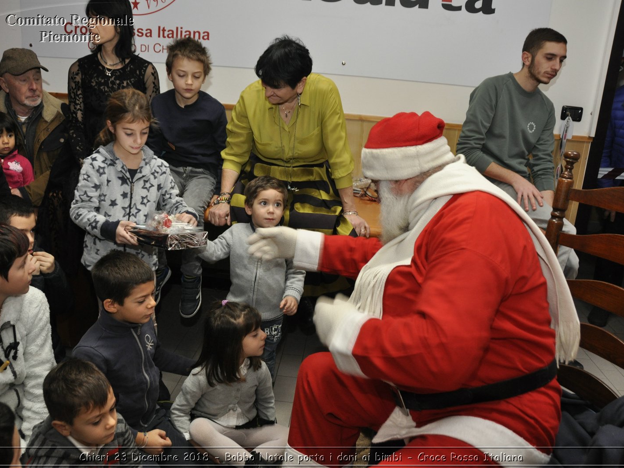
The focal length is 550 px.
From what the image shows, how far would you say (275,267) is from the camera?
298cm

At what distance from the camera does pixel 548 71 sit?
3.40 meters

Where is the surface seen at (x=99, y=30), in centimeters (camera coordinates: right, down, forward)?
(-129, -124, 332)

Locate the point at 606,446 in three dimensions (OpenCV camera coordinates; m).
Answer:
(0.79, 0.57, 1.50)

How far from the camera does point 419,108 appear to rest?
4219 millimetres

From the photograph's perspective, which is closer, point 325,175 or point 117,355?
point 117,355

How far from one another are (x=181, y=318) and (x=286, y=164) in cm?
133

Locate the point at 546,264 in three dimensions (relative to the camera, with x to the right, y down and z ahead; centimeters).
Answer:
(75, 10, 177)

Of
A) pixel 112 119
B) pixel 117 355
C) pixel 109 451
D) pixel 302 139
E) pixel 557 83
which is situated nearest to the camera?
pixel 109 451

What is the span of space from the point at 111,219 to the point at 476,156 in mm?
2224

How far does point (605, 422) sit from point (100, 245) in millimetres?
2382

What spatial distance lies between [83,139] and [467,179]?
8.20 ft

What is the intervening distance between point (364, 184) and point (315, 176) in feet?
2.48

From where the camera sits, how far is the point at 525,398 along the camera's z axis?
5.47 feet

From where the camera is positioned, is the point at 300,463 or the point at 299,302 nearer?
the point at 300,463

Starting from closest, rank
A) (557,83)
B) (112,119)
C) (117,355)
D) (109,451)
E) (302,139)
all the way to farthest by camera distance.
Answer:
(109,451) < (117,355) < (112,119) < (302,139) < (557,83)

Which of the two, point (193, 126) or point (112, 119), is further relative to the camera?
point (193, 126)

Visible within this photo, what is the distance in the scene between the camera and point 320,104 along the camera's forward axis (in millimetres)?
3261

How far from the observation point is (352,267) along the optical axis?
223cm

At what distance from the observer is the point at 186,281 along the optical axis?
325 centimetres

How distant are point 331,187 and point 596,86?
2.30 meters

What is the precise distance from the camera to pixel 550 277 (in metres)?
1.79

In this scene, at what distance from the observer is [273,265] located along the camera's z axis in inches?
117
